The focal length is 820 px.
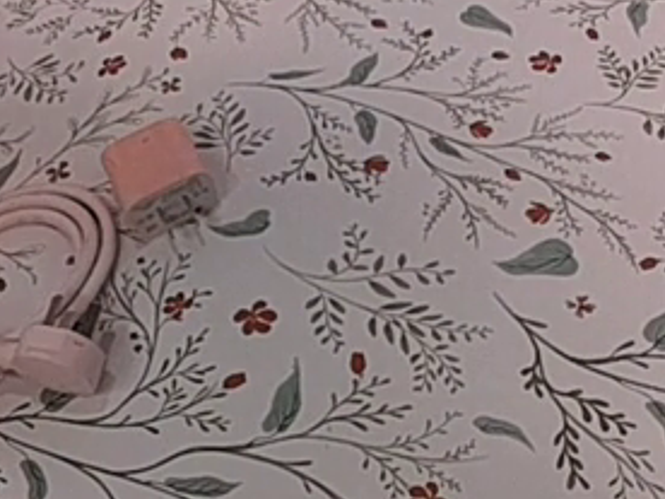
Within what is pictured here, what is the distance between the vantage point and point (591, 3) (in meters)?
0.433

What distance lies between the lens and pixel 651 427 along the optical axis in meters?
0.287

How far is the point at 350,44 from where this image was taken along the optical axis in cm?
43.1

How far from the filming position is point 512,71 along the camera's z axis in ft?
1.328

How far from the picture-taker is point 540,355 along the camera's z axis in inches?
12.22

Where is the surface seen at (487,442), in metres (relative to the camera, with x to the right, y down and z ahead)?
(0.057, 0.070, 0.292)

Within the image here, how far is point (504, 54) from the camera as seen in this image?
414 millimetres

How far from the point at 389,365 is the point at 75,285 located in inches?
5.46

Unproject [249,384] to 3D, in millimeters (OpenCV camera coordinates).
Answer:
(-33, 53, 319)

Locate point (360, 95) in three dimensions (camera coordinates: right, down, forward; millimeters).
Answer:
(14, -77, 406)

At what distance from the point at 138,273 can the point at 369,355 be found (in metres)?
0.112

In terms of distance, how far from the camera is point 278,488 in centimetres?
29.2

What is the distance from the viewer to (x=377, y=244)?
1.152 feet

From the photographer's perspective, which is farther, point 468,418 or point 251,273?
point 251,273

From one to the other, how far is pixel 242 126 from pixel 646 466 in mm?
246

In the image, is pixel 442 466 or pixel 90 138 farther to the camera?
pixel 90 138

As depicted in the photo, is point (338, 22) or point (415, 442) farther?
point (338, 22)

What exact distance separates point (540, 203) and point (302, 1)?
0.195 meters

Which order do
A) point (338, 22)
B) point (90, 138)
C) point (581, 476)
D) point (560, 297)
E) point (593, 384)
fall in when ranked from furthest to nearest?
1. point (338, 22)
2. point (90, 138)
3. point (560, 297)
4. point (593, 384)
5. point (581, 476)

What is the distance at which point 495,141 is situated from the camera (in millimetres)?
378

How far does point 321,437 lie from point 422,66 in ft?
0.673

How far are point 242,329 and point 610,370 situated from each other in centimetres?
14.9

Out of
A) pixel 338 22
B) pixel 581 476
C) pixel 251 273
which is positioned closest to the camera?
pixel 581 476
